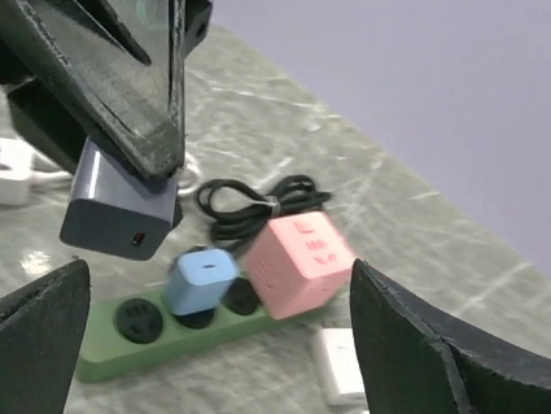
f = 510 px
> Is it point (398, 148) or point (201, 9) that's closer to the camera?
point (201, 9)
> Which is more close to camera, point (91, 46) or point (377, 166)?
point (91, 46)
> What's the range from the camera to point (328, 47) in inches? Digits only.
29.5
> distance camera point (209, 139)
[inches] Digits only.
23.5
> Check: point (4, 29) nearer than 8 inches to camera?
Yep.
